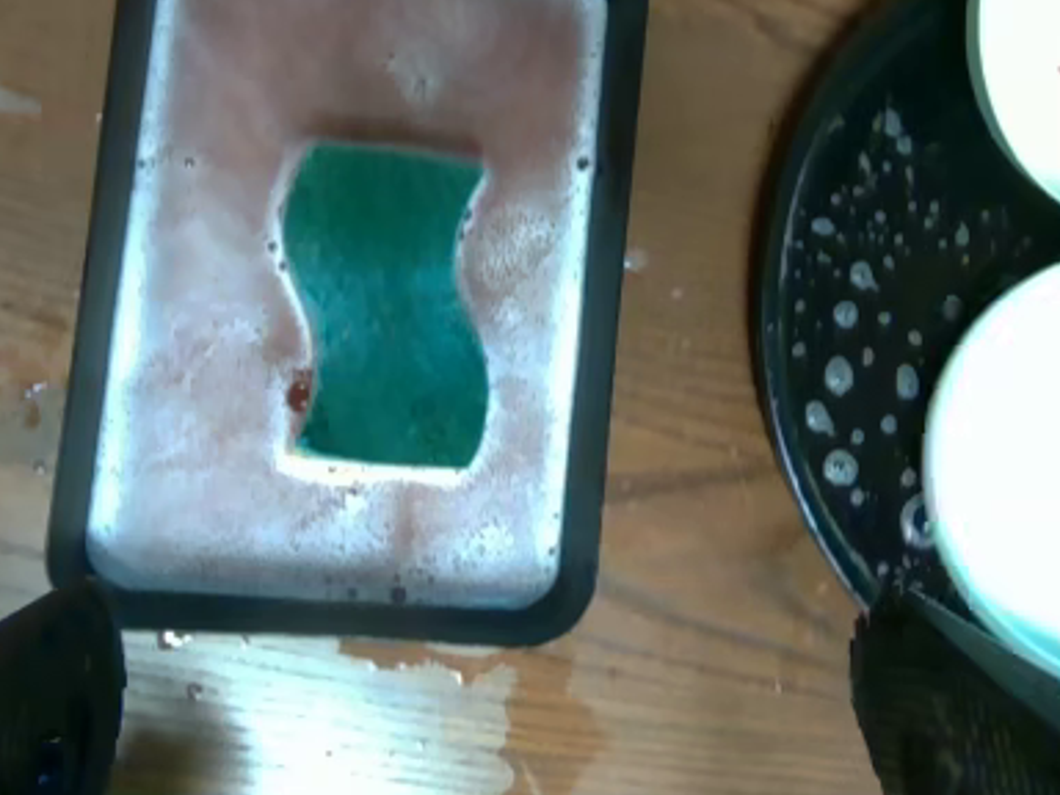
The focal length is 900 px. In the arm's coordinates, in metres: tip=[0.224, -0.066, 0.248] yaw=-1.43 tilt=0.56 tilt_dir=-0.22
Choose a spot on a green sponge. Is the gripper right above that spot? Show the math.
Green sponge: pixel (376, 216)
Spot straight below the gripper: (341, 443)
Error right in the image: about 0.012 m
Error up in the image: about 0.085 m
Image right, in the arm's axes = (cos(yaw), sin(yaw)) = (cos(-1.43), sin(-1.43)) = (0.140, -0.990)
Image up, in the arm's axes = (-sin(yaw), cos(yaw)) = (0.990, 0.140)
Move = error right * image right + error up * image up = 0.012 * (0.140, -0.990) + 0.085 * (0.990, 0.140) = (0.086, 0.000) m
Target = tip + move = (0.224, -0.066) + (0.086, 0.000) = (0.310, -0.066) m
Distance to move = sqrt(0.086^2 + 0.000^2) = 0.086 m
Lined up (within 0.02 m)? 0.086 >= 0.02, so no
